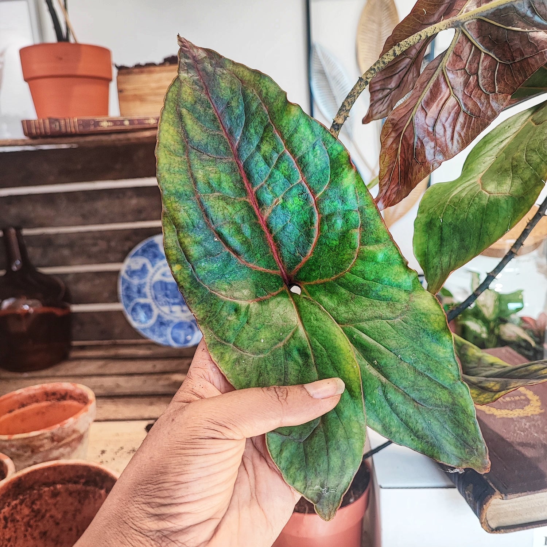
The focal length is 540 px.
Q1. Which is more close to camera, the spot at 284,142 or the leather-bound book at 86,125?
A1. The spot at 284,142 is in front.

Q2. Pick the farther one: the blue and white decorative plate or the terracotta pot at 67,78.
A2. That would be the blue and white decorative plate.

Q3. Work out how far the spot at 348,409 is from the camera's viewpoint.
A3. Its depth is about 37.2cm.

